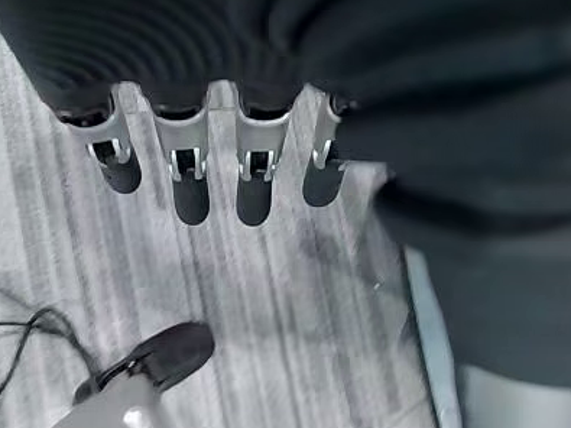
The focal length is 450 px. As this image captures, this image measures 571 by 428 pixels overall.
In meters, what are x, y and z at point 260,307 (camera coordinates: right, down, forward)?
(-0.031, 0.124, 0.596)

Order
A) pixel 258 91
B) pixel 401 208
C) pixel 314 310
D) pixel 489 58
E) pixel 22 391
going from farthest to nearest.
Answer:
pixel 314 310 → pixel 22 391 → pixel 258 91 → pixel 401 208 → pixel 489 58

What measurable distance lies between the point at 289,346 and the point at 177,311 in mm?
160

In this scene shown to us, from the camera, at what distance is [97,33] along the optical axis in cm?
7.7

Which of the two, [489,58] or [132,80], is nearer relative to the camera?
[489,58]

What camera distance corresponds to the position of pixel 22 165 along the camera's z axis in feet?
1.723

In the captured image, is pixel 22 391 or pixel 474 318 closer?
pixel 474 318

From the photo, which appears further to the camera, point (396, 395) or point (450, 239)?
point (396, 395)

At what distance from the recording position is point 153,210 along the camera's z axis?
0.576 m

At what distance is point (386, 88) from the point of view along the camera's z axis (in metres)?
0.069

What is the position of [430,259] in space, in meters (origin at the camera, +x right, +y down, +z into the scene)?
(0.024, 0.008, 0.079)

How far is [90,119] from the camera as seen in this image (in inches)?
4.57

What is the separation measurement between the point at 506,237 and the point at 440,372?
0.612 meters

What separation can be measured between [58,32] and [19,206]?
51.4cm

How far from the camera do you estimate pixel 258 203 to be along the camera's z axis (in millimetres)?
184

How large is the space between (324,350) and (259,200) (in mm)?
477

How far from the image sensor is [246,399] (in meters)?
0.552

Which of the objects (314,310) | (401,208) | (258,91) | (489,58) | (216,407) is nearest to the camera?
(489,58)

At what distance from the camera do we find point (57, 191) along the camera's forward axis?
0.533 metres

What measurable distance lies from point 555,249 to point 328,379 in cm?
58.5

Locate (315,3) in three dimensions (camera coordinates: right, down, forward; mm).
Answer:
(4, -26, 65)

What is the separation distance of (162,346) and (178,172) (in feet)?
1.302

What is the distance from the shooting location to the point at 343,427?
0.593 m
